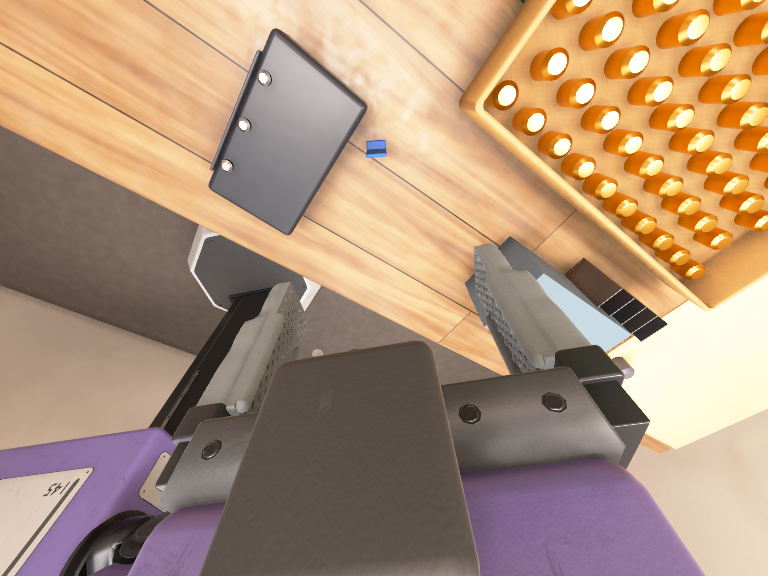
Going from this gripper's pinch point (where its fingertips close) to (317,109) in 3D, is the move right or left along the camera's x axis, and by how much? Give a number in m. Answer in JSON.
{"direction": "left", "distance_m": 0.083}

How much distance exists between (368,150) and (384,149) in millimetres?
23

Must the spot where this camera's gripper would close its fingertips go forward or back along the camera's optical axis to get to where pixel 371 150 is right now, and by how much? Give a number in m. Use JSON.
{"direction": "forward", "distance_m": 0.254}

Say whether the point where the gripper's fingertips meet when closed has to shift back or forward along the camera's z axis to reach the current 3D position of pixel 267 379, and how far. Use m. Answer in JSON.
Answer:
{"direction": "back", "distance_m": 0.044}

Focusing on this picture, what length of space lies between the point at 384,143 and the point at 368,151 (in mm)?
42

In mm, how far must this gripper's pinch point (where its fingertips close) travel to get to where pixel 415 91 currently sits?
365

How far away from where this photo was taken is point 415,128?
427 mm

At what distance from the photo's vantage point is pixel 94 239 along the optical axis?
1.301m

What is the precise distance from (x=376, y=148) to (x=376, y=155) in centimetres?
5.5

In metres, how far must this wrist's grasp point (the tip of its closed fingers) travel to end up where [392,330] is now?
1.495

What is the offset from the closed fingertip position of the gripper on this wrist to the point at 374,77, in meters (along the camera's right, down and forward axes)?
(-0.013, -0.280, 0.234)

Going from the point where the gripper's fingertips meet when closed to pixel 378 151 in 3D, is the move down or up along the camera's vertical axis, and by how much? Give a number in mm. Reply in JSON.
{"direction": "up", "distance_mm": 185}

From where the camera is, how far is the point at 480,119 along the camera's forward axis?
1.160ft

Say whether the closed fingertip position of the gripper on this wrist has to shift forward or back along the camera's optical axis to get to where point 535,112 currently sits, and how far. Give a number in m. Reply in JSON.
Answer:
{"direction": "forward", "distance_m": 0.214}

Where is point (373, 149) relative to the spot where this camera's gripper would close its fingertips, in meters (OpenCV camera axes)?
(-0.015, -0.196, 0.259)

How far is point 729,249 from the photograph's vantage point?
0.515 metres

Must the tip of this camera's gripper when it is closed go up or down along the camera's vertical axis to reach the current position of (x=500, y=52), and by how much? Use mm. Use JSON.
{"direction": "up", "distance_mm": 266}

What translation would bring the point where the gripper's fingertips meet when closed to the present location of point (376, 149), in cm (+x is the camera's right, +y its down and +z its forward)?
(-1.1, -19.5, 25.8)

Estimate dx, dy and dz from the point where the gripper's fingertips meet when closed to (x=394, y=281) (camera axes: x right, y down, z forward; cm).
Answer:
(2.0, -1.2, 41.6)

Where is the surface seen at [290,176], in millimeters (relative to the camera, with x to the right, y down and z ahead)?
(-130, -155, 409)
